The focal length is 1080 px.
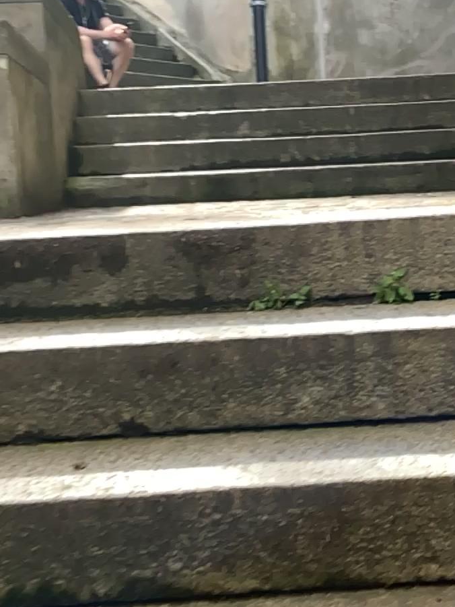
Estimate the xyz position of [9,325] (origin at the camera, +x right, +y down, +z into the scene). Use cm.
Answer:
(-42, 4, 210)

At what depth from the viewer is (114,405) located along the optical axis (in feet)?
6.23

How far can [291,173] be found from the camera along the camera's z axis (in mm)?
4835

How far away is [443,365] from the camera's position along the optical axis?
1873 mm

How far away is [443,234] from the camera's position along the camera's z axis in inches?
85.0

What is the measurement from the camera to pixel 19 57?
3778 mm

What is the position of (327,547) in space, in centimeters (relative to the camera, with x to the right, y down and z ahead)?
(15, 36, 159)

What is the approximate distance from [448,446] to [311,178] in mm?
3179

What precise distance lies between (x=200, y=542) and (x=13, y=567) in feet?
0.91

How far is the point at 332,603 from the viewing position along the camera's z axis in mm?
1541

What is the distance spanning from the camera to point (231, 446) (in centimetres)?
178

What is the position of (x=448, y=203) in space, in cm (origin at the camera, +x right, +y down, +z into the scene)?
(46, -21, 224)

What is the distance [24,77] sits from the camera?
12.2 ft

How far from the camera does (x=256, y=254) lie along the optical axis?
217 cm
